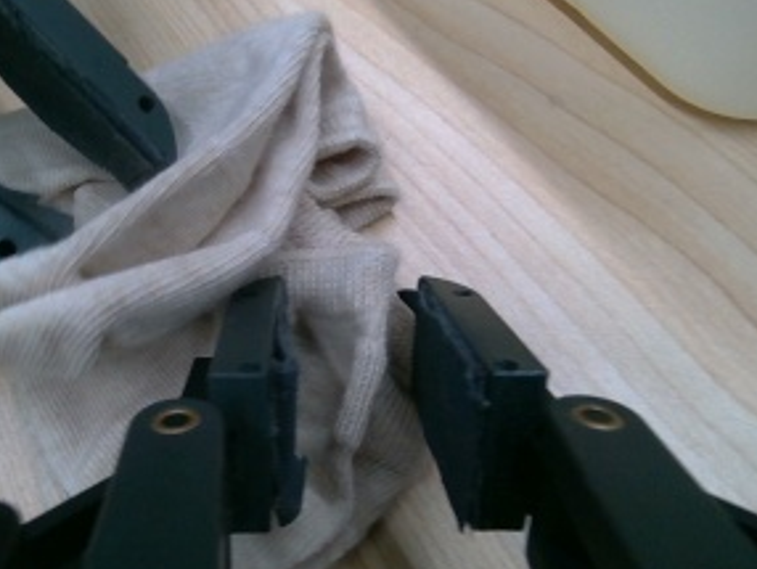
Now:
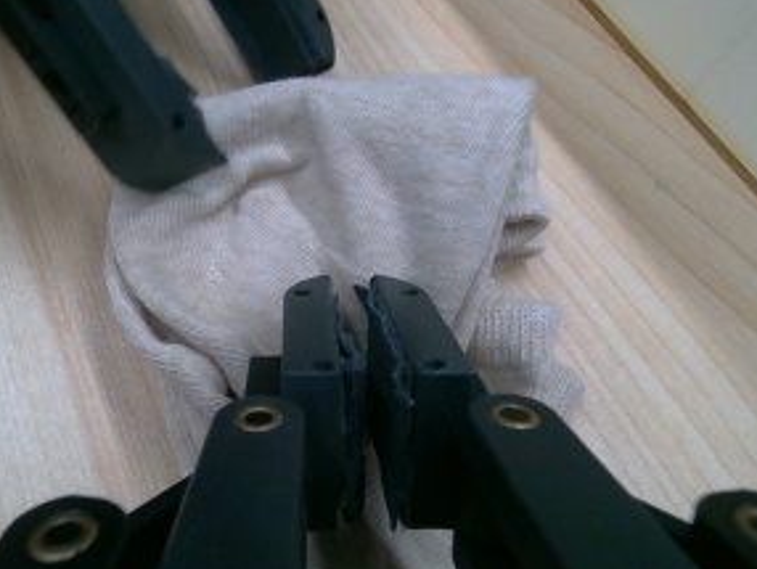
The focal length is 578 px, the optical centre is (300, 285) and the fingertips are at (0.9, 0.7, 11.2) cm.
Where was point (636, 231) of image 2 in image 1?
[528, 154]
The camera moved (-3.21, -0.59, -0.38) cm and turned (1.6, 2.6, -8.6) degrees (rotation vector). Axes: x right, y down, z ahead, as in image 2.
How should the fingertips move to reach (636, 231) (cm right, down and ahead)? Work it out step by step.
Same point in image 1: (528, 154)
Lens distortion: small
Without the rotation = (528, 154) rotated by (-1.6, -2.6, 8.6) degrees = (513, 206)
Disparity in x = 513 - 636 = -123 px
Pixels from centre = 513 - 300 = 213 px
Depth = (focal length × move right - pixels from centre × move ahead) / disparity = (578 × (-3.21) - 213 × (-0.38)) / (-123) = (-1855.38 - (-80.94)) / (-123) = -1774.44 / (-123) = 14.4 cm
Right of the camera = (x - centre x) × depth / focal length = (636 - 300) × 14.4 / 578 = 8.4 cm
Down from the camera = (y - centre y) × depth / focal length = (231 - 285) × 14.4 / 578 = -1.3 cm
Offset = (right, down, depth) - fingertips = (8.4, -1.3, 14.4) - (0.9, 0.7, 11.2) = (7.5, -2.0, 3.2) cm
Between the fingers? no
